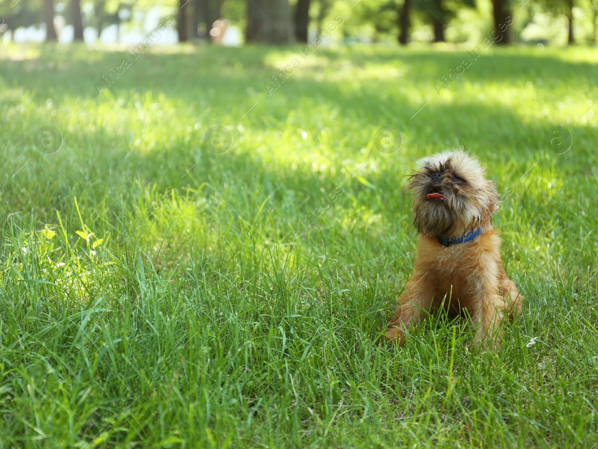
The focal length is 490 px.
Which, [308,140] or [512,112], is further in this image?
[512,112]

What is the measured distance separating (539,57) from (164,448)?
14.0 m

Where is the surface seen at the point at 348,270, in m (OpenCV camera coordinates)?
(0.32, 0.30, 3.23)

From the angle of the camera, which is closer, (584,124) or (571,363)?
(571,363)

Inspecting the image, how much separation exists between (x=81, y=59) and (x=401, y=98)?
7.14m

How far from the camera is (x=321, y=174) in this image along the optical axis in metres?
4.91

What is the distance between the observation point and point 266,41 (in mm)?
15939

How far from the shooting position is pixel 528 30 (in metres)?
52.3

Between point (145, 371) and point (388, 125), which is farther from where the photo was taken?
point (388, 125)

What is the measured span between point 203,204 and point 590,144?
4.41 meters

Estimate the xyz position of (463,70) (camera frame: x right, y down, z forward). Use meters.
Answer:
(3.67, -3.42, 10.97)

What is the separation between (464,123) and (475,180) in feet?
14.8

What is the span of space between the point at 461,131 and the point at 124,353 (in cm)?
544

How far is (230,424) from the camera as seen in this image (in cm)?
192

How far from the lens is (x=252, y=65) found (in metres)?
11.9

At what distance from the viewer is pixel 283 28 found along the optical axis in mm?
15497

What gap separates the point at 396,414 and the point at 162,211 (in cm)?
218

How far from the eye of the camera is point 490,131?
6.32 metres

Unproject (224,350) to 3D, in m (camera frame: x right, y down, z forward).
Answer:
(-0.36, 0.60, 2.37)

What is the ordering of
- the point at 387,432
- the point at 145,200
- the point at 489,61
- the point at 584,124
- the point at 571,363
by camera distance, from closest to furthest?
the point at 387,432 < the point at 571,363 < the point at 145,200 < the point at 584,124 < the point at 489,61

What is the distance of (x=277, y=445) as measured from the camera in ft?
6.20

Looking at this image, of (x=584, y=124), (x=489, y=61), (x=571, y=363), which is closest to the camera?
(x=571, y=363)

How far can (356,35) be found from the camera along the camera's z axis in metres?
52.2
